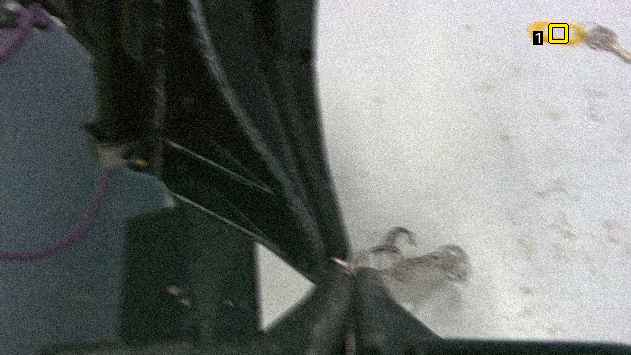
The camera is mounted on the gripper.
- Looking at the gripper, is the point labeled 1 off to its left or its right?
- right
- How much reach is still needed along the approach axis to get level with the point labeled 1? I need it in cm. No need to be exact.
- approximately 31 centimeters
